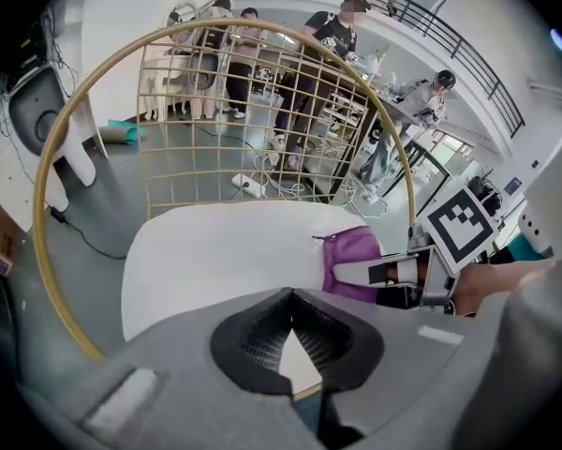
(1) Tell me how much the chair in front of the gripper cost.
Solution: Can't tell from the photo
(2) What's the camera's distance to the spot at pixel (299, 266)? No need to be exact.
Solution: Looks like 21 cm.
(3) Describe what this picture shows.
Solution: A wide-angle view past a dark gripper shows a white chair seat with a gold wire back, a purple item on it held by another gripper, and several people in a workspace behind.
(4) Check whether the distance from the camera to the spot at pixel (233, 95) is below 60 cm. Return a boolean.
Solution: False
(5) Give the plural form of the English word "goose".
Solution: Geese
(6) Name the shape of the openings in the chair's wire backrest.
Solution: Roughly rectangular
